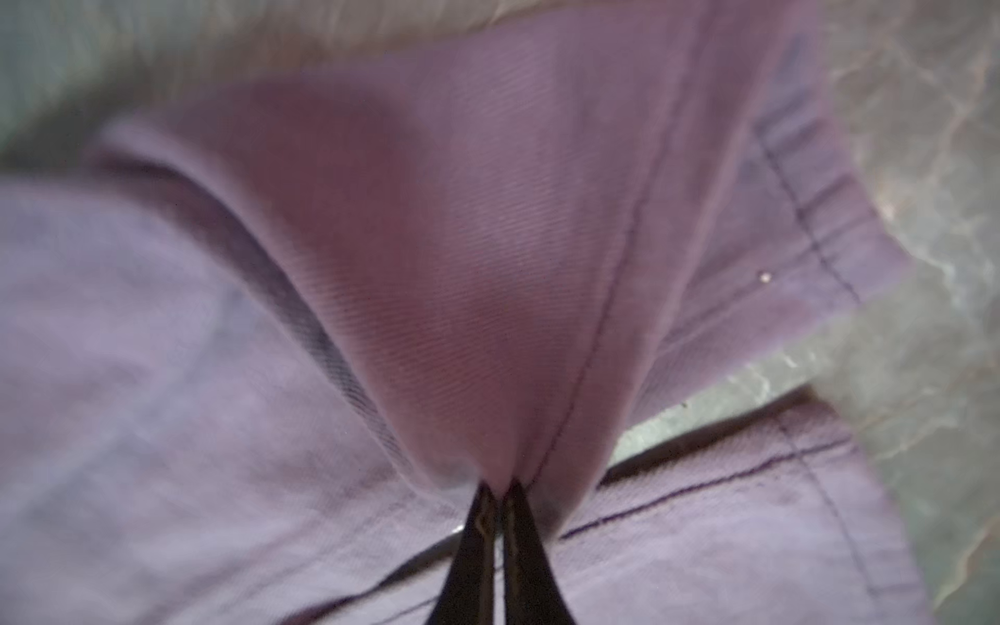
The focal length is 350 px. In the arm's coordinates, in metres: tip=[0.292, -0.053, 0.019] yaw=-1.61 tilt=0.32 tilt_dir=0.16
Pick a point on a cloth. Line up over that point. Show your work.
Cloth: pixel (595, 196)
Spot straight below the gripper: (496, 507)
Error right in the picture ≈ 0.023 m
Error up in the picture ≈ 0.077 m
Picture right, in the arm's axes = (cos(yaw), sin(yaw)) = (cos(-1.61), sin(-1.61)) = (-0.039, -0.999)
Picture up, in the arm's axes = (-sin(yaw), cos(yaw)) = (0.999, -0.039)
Move = error right × picture right + error up × picture up = 0.023 × (-0.039, -0.999) + 0.077 × (0.999, -0.039) = (0.076, -0.026) m
Goal = tip + move = (0.292, -0.053) + (0.076, -0.026) = (0.368, -0.079) m
Length of the move = √(0.076² + (-0.026)²) = 0.080 m
Already lined up (within 0.02 m)? 0.080 ≥ 0.02, so no
